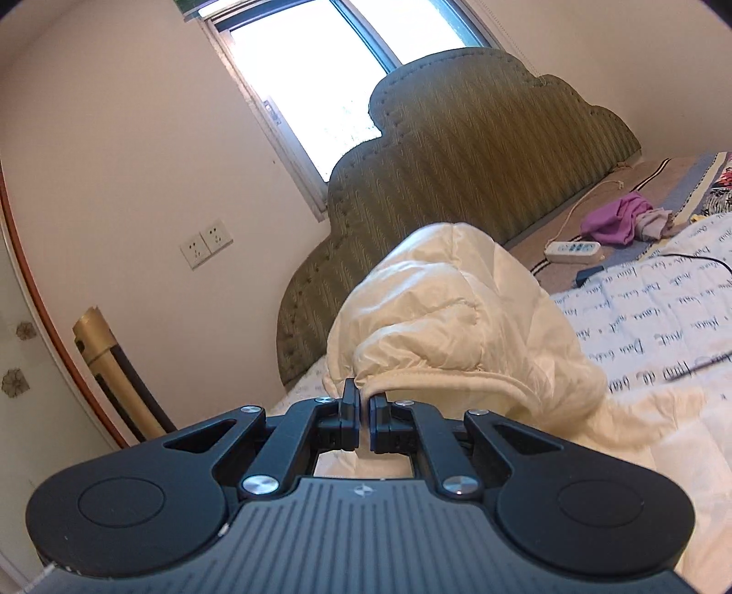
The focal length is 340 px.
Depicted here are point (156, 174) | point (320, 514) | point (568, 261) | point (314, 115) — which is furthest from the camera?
point (314, 115)

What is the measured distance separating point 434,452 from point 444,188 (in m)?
1.133

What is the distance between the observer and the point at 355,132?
1.111 meters

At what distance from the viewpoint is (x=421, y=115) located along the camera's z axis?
1.040m

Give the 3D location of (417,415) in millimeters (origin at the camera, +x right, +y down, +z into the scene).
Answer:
(14, 29, 88)

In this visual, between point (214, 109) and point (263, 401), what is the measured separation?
1035 mm

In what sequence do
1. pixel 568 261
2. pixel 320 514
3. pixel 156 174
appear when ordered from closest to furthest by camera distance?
pixel 320 514 < pixel 568 261 < pixel 156 174

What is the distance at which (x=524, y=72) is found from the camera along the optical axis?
3.591 ft

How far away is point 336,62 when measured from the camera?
3.490ft

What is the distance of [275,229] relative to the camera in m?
1.053

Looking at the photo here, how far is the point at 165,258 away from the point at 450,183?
99.6 centimetres

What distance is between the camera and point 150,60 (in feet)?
2.810

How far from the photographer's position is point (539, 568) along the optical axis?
1.39 inches

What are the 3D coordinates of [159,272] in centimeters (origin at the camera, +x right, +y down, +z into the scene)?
(-68.0, -11.5, 99.1)

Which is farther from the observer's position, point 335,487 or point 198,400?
point 198,400

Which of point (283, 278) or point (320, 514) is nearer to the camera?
point (320, 514)

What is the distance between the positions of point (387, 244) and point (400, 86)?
585 mm

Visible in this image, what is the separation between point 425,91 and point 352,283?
2.449 ft

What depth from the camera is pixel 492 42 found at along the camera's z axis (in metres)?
1.103

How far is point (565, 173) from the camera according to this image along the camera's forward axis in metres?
1.173

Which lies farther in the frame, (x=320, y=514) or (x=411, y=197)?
(x=411, y=197)

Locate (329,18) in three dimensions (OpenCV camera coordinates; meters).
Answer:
(-0.140, -1.197, 1.029)

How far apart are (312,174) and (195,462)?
111.8 cm
